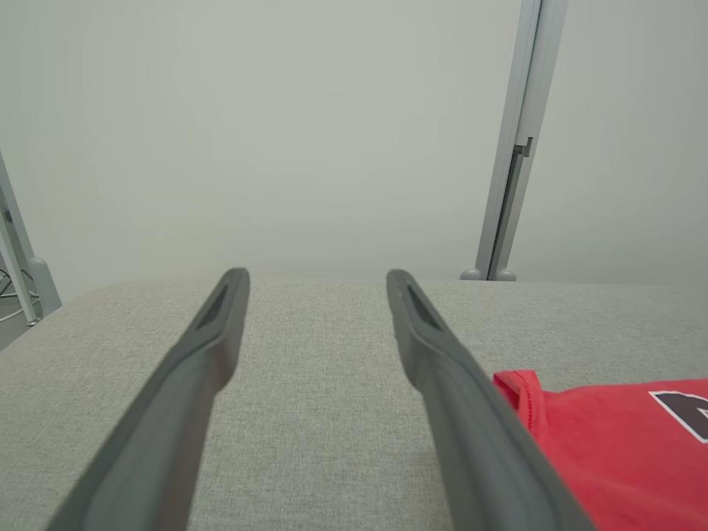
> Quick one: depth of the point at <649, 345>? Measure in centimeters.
34.5 centimeters
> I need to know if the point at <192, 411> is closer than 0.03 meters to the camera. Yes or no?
no
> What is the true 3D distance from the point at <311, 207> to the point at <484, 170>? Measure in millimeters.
337 millimeters
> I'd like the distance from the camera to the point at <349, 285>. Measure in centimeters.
44.9 centimeters
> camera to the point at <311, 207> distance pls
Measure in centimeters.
72.3 centimeters
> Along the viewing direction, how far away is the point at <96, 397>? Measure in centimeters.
27.3 centimeters
